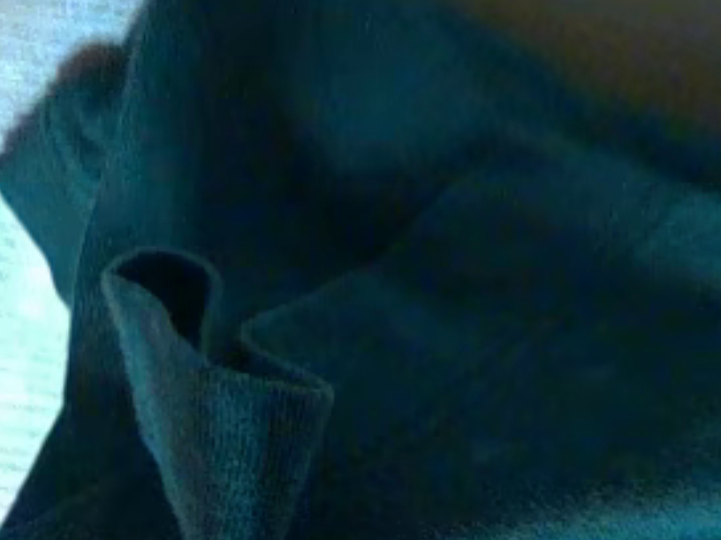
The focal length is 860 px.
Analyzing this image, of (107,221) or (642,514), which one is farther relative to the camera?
(642,514)

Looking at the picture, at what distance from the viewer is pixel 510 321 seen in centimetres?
19.4

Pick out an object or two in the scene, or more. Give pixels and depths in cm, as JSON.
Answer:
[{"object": "cloth", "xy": [518, 348], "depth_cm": 19.6}]

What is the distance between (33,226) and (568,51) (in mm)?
115

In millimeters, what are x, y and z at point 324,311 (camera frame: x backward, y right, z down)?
(-183, -8, 9)

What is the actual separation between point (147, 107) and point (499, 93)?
0.07 meters

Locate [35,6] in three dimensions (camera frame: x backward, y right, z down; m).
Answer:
(-0.162, -0.063, -0.051)

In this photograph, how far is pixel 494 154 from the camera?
0.18 m

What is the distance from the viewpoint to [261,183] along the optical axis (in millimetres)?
177

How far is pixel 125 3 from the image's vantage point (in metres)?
0.16

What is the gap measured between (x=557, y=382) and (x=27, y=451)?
0.14m

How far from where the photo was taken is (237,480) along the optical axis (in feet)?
0.30

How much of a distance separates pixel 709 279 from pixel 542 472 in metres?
0.05

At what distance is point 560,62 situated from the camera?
17.3cm

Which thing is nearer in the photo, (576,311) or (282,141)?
(282,141)

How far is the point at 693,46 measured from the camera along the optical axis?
173 mm

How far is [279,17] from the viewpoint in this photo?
0.538 ft

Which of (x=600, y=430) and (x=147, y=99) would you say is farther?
(x=600, y=430)
